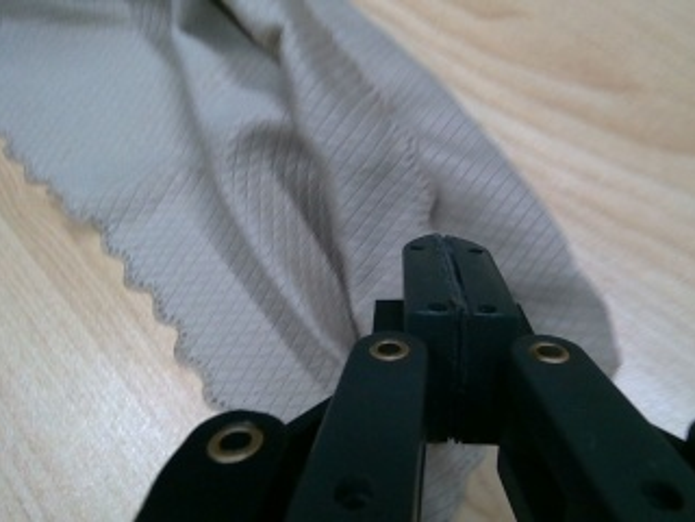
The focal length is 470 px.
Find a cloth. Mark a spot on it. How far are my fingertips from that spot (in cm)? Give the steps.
Where the fingertips would meet: at (440, 288), depth ≈ 11.2 cm
Cloth: at (233, 129), depth ≈ 13.7 cm
Ahead = object depth − fingertip depth = 13.7 − 11.2 = 2.5 cm
Right of the fingertips ≈ -5.8 cm
Down from the fingertips ≈ -4.5 cm
Distance = √(ahead² + right² + down²) = √(2.5² + (-5.8)² + (-4.5)²) = 7.8 cm
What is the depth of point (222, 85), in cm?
15.7
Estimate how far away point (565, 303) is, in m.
0.108
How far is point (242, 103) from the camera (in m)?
0.145
